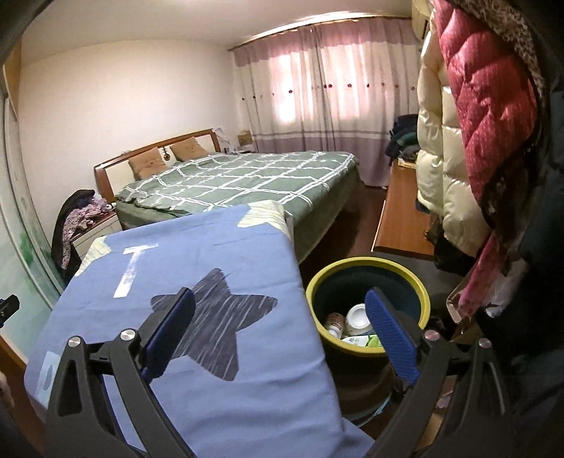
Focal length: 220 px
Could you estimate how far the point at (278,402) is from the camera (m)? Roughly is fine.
0.18 metres
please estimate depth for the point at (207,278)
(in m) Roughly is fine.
0.38 metres
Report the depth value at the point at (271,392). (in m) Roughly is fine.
0.19 metres
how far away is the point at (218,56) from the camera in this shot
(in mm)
2745 millimetres
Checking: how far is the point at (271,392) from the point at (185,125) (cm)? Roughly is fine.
333 centimetres
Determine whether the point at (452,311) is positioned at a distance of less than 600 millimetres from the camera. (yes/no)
yes
